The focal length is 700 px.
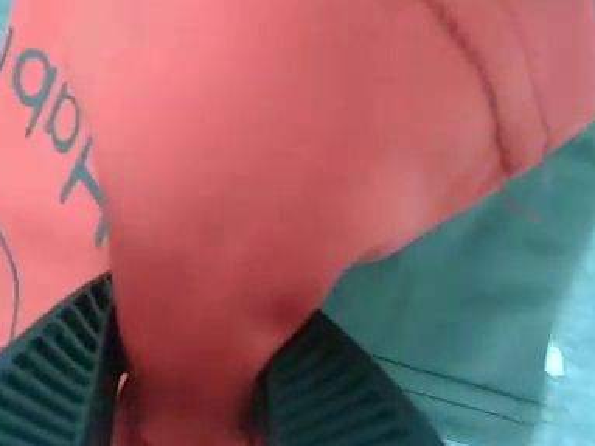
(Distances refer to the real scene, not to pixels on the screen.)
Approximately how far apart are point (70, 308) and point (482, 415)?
0.534 ft

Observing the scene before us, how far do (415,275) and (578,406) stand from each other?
0.131 metres

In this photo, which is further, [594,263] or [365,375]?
[594,263]

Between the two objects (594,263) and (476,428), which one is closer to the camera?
(476,428)

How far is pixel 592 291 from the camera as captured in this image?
308 mm

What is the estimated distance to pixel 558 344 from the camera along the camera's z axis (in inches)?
12.18

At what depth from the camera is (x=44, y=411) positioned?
0.092 m

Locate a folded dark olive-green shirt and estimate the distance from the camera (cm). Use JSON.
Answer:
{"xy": [504, 330], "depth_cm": 23.8}

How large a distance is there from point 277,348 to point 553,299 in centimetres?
15.5

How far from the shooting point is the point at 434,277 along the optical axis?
0.766 ft

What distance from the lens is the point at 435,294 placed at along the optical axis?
0.766 ft

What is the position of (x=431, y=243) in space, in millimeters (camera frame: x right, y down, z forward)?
(43, 6, 234)

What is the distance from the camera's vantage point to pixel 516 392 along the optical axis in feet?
0.784

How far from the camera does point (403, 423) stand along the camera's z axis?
9.5 cm

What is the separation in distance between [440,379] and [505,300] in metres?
0.034

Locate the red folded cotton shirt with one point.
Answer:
(302, 80)

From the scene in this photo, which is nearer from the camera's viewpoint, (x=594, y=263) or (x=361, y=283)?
(x=361, y=283)

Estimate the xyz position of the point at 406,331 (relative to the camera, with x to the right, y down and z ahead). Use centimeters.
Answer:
(3.4, 3.5, 23.1)

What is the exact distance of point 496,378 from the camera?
0.237 meters
